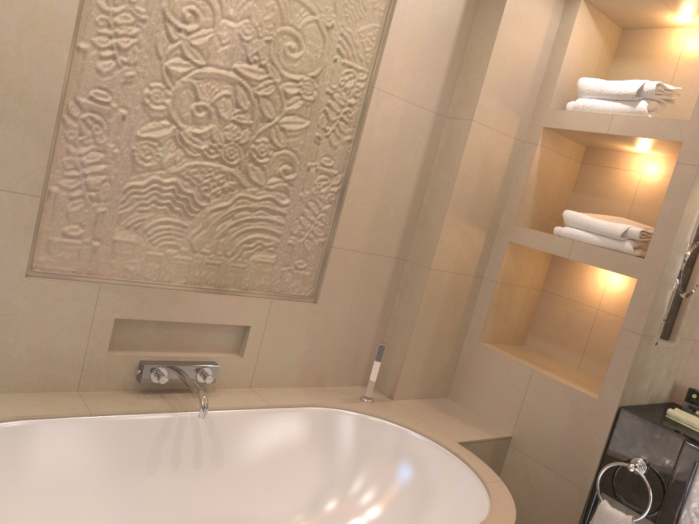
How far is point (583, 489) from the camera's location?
2334 mm

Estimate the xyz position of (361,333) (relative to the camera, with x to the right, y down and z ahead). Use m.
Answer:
(0.05, 0.31, 2.64)

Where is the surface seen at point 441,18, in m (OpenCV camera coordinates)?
(0.37, -0.98, 2.44)

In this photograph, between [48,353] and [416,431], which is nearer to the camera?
[48,353]

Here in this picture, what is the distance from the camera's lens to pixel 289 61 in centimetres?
211

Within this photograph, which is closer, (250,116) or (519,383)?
(250,116)

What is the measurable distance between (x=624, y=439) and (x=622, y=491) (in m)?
0.19

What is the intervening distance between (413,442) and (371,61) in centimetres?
149

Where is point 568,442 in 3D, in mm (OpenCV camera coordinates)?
(870, 716, 2401)

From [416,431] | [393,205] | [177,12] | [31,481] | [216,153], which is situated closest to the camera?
[31,481]

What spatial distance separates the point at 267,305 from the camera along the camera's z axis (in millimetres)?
2295

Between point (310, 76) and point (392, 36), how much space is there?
39 cm

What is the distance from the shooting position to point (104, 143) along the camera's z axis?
5.94ft

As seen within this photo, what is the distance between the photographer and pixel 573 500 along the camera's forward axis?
93.0 inches

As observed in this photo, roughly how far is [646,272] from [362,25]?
1.40m

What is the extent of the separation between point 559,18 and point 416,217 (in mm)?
1075

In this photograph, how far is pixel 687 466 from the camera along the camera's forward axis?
2028 millimetres

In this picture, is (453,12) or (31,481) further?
(453,12)

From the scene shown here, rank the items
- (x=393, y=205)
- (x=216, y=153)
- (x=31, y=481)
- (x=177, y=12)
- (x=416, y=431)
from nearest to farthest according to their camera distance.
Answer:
(x=31, y=481)
(x=177, y=12)
(x=216, y=153)
(x=416, y=431)
(x=393, y=205)

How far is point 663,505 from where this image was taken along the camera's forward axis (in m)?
2.07

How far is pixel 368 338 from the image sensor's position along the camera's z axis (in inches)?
105

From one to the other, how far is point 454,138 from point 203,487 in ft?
5.47

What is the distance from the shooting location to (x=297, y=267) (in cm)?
236
